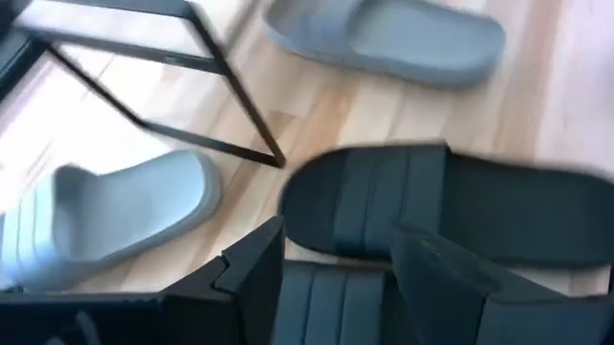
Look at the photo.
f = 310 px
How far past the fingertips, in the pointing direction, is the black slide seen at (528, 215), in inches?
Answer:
4.3
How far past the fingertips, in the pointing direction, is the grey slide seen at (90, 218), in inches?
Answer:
7.3
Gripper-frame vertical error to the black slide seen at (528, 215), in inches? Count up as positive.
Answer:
-2.0
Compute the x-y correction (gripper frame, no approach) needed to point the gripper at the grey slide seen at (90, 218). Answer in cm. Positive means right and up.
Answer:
[-23.7, -9.5]
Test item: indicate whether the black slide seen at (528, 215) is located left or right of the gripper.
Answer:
right
